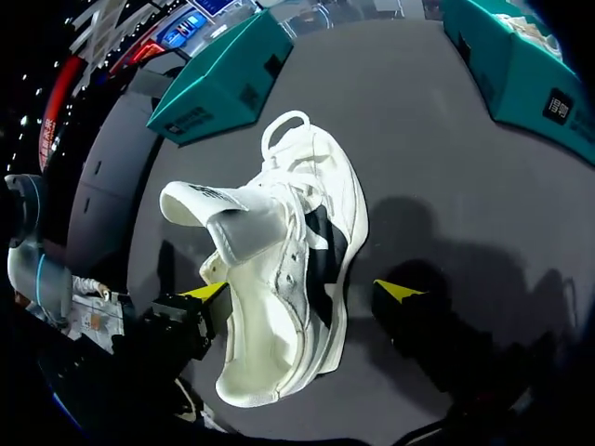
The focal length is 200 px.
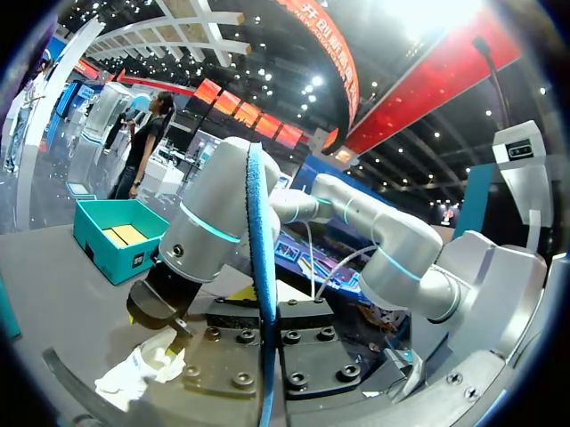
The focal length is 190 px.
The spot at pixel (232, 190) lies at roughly 203mm from the camera.
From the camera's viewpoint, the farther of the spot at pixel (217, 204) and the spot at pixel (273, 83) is the spot at pixel (273, 83).
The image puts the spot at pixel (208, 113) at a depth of 5983mm.
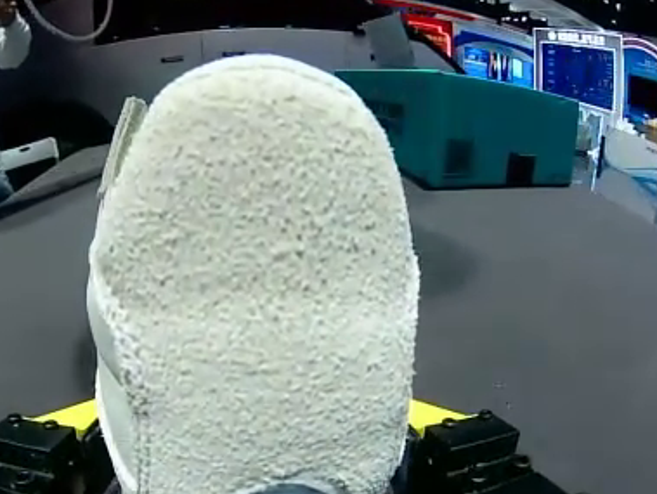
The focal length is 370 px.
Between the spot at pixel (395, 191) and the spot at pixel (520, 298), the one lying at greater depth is the spot at pixel (520, 298).
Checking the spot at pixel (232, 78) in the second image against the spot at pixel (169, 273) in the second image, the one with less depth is the spot at pixel (169, 273) in the second image.
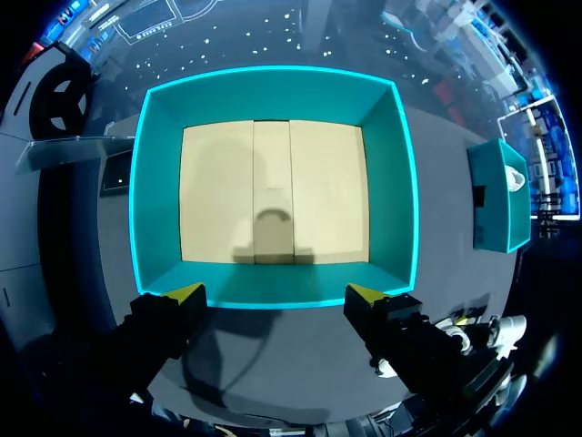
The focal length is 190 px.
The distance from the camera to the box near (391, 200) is 259mm.
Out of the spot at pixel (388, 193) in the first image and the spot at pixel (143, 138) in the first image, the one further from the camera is the spot at pixel (143, 138) in the first image.
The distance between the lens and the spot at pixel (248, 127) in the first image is 352mm.
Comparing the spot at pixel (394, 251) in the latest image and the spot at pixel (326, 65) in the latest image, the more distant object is the spot at pixel (326, 65) in the latest image.
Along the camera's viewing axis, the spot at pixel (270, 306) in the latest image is 197mm out.
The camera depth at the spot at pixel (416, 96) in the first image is 204mm.
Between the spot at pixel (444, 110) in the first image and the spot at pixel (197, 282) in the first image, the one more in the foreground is the spot at pixel (444, 110) in the first image.
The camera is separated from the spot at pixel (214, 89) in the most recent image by 227mm.
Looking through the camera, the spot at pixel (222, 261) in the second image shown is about 228mm away.
